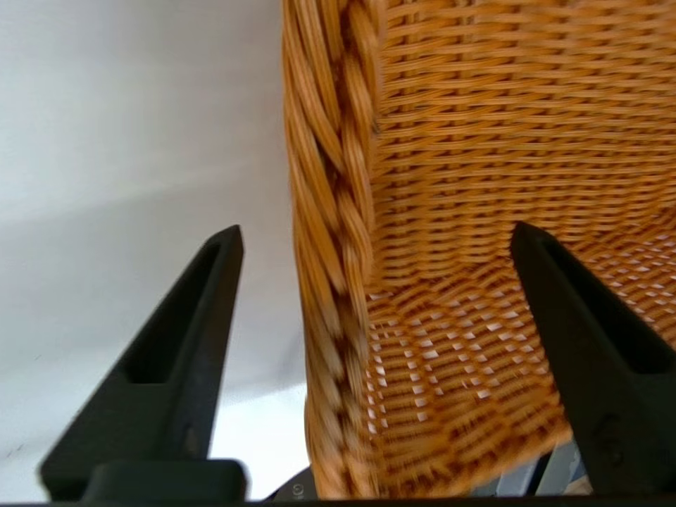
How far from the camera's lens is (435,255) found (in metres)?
0.215

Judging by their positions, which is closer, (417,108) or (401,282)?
(417,108)

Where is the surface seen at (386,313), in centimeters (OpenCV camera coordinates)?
(2.3, 2.8, 21.1)

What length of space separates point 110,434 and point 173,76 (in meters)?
0.111

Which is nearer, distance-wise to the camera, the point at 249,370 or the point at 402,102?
the point at 402,102

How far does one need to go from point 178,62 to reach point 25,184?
0.059m

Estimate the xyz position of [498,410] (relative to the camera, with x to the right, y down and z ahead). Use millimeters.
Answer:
(63, 62, 175)

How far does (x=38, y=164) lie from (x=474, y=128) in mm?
158

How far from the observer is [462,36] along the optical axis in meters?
0.167

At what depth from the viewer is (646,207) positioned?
0.828 feet

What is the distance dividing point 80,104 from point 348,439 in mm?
127

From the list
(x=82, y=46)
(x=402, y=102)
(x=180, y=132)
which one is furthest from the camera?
(x=402, y=102)

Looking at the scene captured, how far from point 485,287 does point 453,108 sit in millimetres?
89

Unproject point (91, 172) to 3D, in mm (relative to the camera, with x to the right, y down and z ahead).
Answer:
(-78, -26, 145)

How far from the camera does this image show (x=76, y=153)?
14.1cm

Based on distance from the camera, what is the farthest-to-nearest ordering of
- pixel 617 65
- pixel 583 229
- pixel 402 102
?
pixel 583 229 → pixel 617 65 → pixel 402 102

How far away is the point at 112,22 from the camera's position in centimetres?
12.8

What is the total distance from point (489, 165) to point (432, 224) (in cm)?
3.6

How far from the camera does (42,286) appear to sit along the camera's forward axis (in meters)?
0.158

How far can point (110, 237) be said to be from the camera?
158 millimetres

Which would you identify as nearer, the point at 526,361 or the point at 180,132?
the point at 180,132

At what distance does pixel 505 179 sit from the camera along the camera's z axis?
20.8 cm

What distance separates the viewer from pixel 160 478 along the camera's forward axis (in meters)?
0.058
